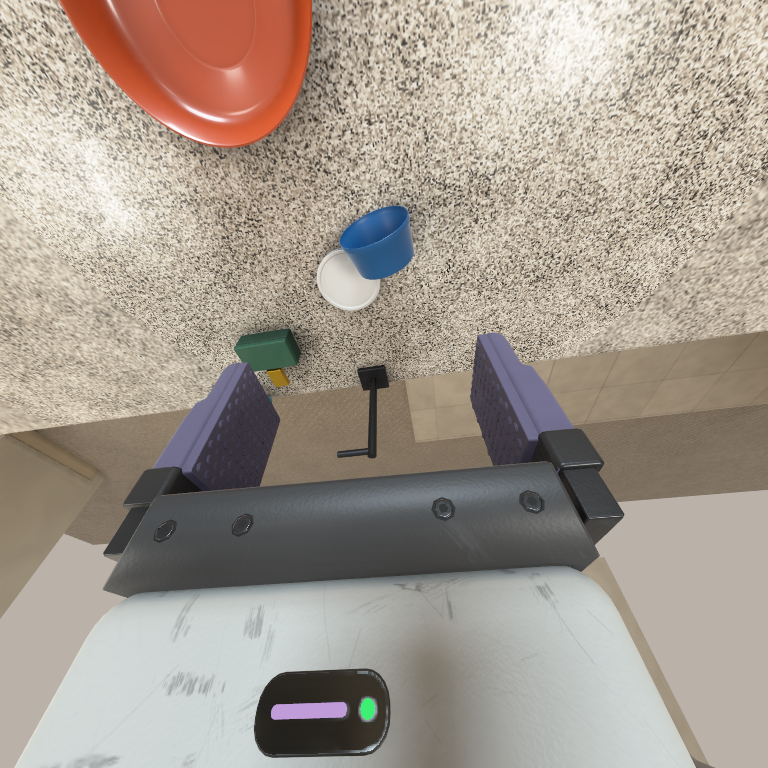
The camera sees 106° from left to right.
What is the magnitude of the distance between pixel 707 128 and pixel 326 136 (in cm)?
46.8

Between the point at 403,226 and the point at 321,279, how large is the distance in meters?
0.173

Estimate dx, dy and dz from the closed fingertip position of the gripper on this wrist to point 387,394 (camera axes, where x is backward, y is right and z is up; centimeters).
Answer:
(-188.0, 3.2, -7.4)

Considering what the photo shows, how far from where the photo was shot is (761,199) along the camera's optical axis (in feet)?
1.331

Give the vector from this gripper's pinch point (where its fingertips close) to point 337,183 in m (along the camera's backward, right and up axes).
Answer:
(-0.256, -0.055, 0.269)

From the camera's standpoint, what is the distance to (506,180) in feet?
1.269

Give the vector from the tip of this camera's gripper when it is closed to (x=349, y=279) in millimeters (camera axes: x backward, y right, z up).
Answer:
(-340, -49, 170)

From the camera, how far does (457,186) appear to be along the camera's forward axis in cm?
39.1

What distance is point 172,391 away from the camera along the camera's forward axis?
653mm

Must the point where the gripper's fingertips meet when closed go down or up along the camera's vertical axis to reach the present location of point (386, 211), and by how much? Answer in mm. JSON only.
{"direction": "up", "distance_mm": 242}

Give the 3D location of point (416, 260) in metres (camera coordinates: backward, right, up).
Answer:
(-0.458, 0.052, 0.197)

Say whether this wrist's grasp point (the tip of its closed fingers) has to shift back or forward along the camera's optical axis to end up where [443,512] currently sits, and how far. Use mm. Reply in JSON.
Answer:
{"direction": "back", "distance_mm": 73}

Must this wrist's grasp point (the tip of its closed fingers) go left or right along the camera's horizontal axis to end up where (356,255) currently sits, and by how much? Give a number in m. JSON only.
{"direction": "left", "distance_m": 0.028}

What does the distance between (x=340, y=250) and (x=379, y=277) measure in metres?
0.095

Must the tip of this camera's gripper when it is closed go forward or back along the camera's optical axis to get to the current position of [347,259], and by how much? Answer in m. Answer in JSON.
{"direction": "forward", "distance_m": 0.318}

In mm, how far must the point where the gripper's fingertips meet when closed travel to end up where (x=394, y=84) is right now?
388

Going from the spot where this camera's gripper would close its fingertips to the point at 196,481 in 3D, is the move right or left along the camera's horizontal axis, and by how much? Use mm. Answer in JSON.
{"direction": "left", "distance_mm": 49}

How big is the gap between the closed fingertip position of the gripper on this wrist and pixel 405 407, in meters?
1.991

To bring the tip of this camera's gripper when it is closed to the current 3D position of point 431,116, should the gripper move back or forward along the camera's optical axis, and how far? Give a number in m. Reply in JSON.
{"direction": "forward", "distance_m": 0.211}

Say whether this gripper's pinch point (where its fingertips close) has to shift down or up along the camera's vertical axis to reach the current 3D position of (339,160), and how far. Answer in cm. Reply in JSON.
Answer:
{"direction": "up", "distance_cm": 28.6}
